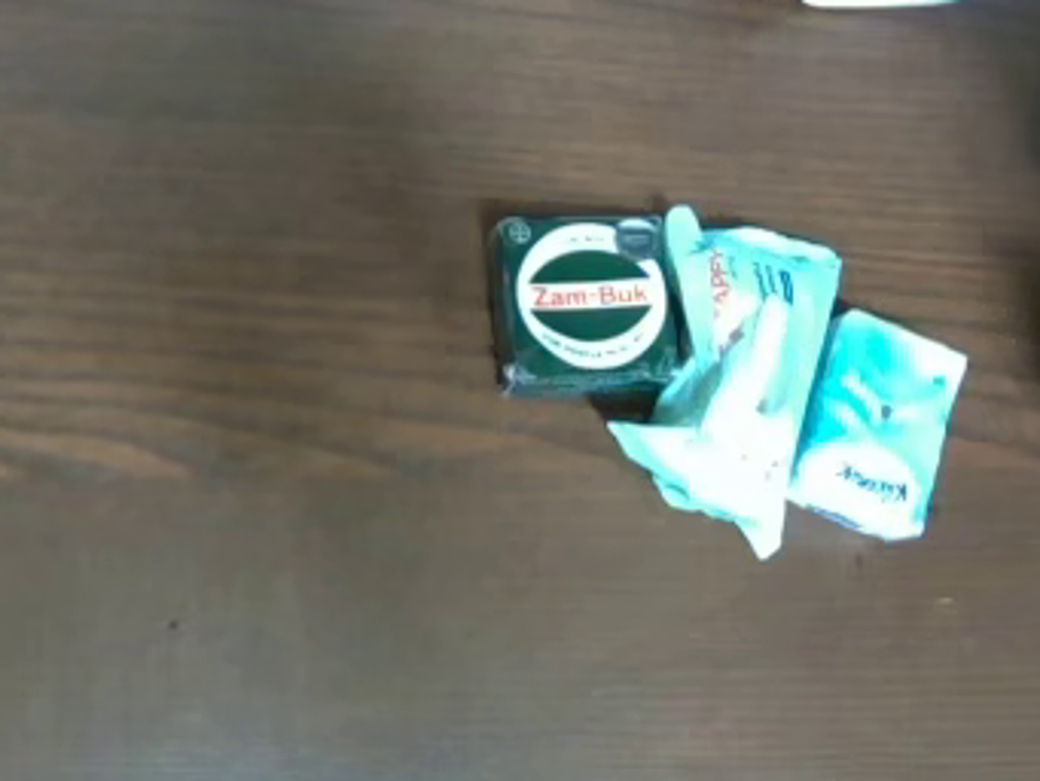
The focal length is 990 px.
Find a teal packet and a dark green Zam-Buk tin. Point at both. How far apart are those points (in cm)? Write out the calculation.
Teal packet: pixel (889, 382), depth ~ 36.3 cm
Dark green Zam-Buk tin: pixel (590, 331), depth ~ 36.1 cm
Offset in the image plane ~ 11.2 cm
Depth offset = 36.3 - 36.1 = 0.2 cm
Total distance = sqrt(offset in the image plane**2 + depth offset**2) = sqrt(11.2**2 + 0.2**2) = 11.2 cm
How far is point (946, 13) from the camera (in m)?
0.428
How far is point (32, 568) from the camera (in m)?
0.352
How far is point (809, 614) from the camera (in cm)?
37.8
